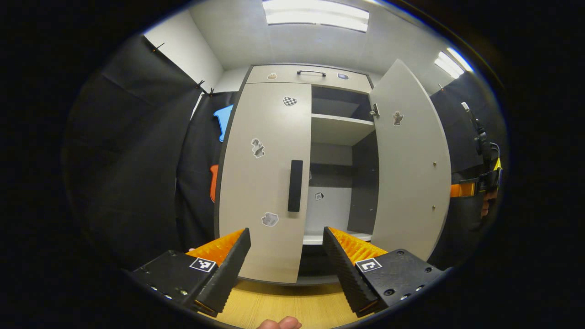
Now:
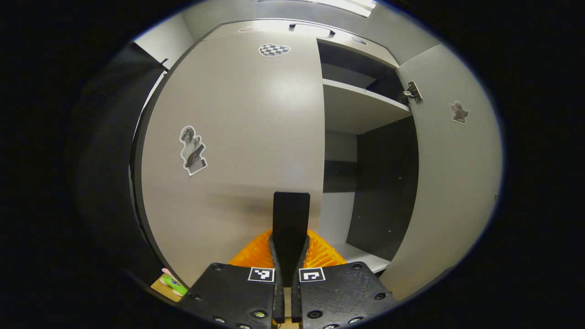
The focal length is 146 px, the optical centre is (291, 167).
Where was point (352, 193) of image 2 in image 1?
[349, 189]
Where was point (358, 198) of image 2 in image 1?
[353, 192]
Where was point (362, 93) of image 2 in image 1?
[338, 119]
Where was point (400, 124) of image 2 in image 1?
[371, 135]
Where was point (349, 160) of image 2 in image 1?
[347, 164]
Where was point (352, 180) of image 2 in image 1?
[349, 179]
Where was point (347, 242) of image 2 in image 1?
[348, 228]
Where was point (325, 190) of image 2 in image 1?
[329, 185]
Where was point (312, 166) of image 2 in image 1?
[307, 156]
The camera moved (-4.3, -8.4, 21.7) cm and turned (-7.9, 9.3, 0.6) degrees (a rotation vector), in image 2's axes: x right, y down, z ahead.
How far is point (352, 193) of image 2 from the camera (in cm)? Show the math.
In image 1: (349, 189)
Lens distortion: too large to triangulate
Depth: about 46.2 cm
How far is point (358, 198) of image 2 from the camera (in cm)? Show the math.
In image 1: (353, 192)
Lens distortion: too large to triangulate
Depth: about 43.7 cm
